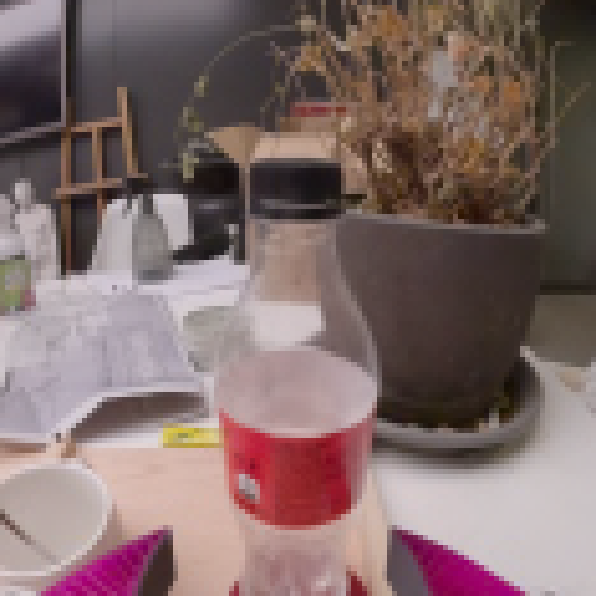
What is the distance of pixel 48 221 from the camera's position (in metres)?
2.004

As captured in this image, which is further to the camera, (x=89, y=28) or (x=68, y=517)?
(x=89, y=28)

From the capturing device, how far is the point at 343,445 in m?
0.150

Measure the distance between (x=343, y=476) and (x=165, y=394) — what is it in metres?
0.355

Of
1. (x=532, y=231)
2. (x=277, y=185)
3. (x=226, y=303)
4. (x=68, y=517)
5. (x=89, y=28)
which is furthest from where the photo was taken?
(x=89, y=28)

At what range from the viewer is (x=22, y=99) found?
187.5cm

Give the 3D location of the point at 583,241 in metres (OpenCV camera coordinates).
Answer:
(2.323, -0.554, 3.081)

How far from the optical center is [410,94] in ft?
1.328

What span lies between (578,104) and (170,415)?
142.67 inches

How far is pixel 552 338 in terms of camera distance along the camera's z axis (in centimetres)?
238.6

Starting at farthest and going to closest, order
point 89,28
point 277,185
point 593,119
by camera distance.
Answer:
point 593,119
point 89,28
point 277,185

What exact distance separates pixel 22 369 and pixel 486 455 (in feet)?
1.820

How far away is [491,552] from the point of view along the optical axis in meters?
0.261

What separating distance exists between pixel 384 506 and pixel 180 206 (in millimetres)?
1544

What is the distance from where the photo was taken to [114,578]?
0.099m

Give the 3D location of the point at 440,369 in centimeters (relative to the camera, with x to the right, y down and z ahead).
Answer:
(12.0, 5.7, 35.7)

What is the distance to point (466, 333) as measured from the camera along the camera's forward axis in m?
0.340

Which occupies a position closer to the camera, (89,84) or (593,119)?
(89,84)

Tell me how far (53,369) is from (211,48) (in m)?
2.146

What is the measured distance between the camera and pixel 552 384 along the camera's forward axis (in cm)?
48.3

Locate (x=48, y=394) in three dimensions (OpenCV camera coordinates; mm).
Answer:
(-291, 103, 451)

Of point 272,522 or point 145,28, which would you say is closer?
point 272,522

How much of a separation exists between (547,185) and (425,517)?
3270 millimetres
